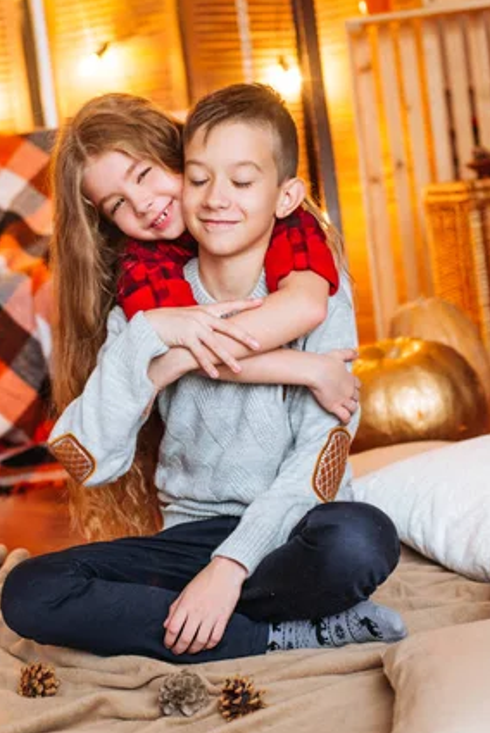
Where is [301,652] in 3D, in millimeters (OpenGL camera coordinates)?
(64, -329, -1512)

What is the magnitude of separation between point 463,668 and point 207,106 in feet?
2.47

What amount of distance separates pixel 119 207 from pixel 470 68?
10.0 feet

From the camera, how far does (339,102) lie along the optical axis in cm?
510

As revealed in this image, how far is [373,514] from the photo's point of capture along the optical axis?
1512 millimetres

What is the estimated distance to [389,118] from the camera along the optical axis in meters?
4.46

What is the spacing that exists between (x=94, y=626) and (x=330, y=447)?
1.16 ft

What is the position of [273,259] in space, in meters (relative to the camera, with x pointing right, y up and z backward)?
(0.04, 0.13, -1.63)

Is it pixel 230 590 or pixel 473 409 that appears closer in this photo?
pixel 230 590

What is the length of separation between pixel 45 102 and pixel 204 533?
404cm

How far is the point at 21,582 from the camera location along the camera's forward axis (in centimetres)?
154

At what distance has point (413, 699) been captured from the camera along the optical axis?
1176mm

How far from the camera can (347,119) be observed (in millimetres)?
5106

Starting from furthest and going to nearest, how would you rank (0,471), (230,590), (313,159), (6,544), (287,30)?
(287,30), (313,159), (0,471), (6,544), (230,590)

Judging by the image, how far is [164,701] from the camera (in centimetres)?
138

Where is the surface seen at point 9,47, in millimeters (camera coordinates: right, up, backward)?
(-934, 1266, -5167)

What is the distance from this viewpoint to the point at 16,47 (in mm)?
5160

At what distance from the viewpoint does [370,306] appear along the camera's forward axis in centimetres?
530

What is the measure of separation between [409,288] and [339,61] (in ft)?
3.55

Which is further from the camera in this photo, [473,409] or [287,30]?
[287,30]

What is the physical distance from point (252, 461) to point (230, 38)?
3679mm

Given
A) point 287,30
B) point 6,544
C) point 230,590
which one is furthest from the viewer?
point 287,30

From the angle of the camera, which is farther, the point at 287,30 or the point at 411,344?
the point at 287,30
